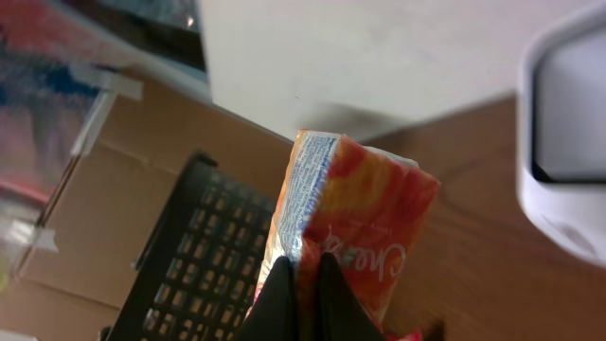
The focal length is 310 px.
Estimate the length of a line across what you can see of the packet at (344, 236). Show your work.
Real span ≈ 4.6 cm
Edges: (276, 208), (403, 260)
Apparent span = √((403 - 276)² + (260 - 208)²) = 137 px
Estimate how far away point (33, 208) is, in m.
0.783
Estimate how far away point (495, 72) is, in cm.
29.5
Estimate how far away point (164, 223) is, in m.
0.396
